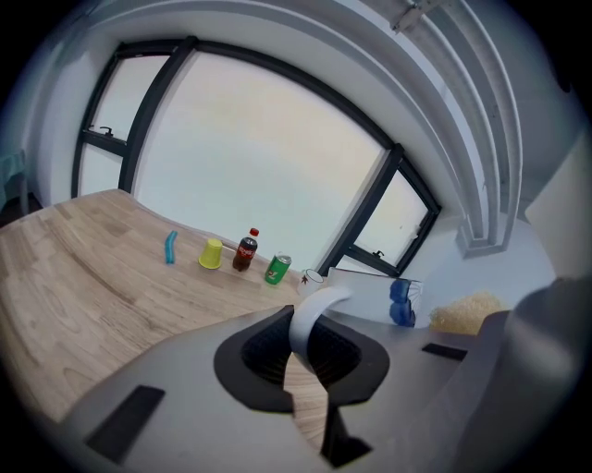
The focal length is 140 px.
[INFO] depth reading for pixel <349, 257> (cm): 110.7
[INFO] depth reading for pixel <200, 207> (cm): 78.9
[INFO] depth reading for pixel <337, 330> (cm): 6.9
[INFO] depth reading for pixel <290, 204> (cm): 90.0
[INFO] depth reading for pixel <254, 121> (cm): 66.5
